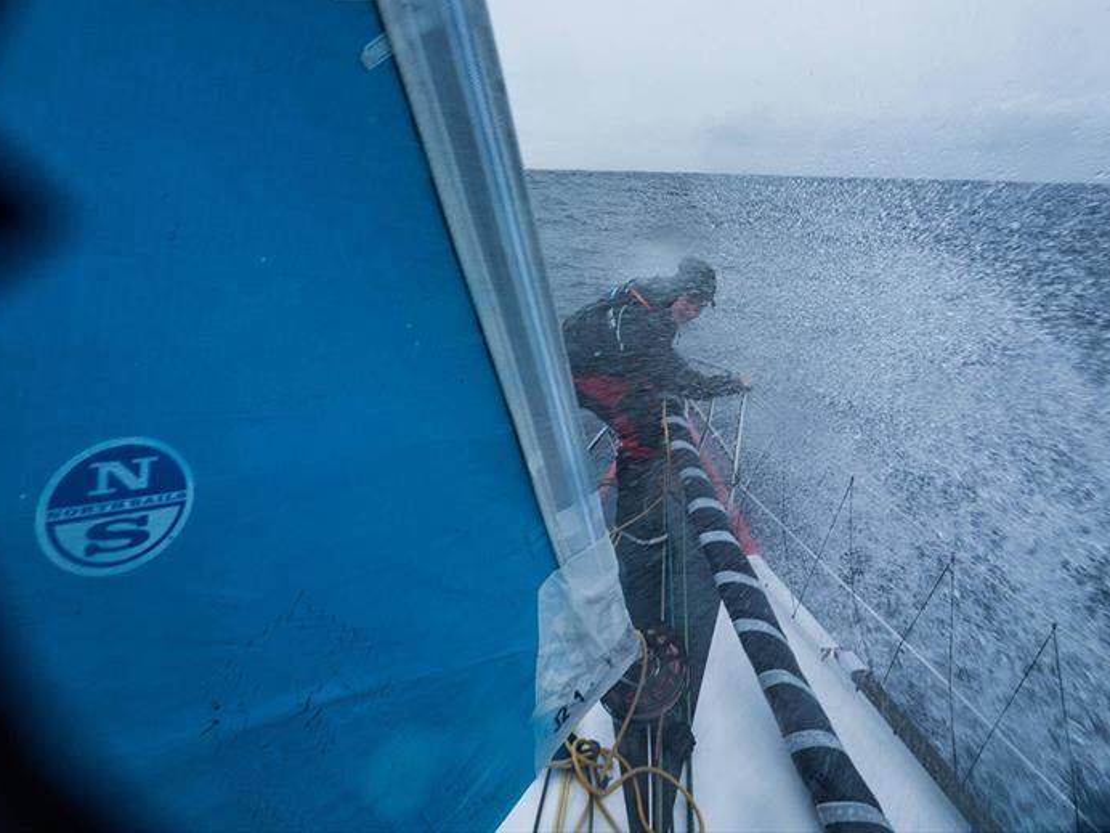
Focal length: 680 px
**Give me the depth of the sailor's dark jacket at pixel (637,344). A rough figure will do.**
It's 2.9 m away.

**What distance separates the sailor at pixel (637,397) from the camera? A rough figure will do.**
The camera is 2.7 m from the sailor at pixel (637,397).

